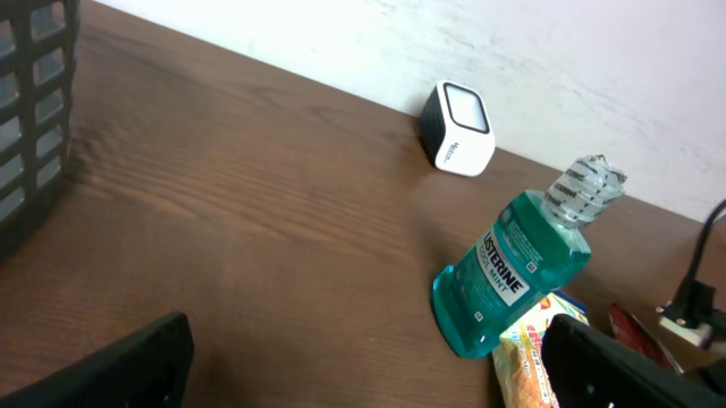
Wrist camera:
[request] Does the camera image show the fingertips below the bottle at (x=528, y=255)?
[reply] yes
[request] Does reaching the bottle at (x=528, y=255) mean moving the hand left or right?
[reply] right
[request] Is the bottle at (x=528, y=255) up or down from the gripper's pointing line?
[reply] down
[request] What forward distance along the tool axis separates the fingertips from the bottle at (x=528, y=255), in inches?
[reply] 5.3
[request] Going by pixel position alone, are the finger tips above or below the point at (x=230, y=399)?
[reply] above
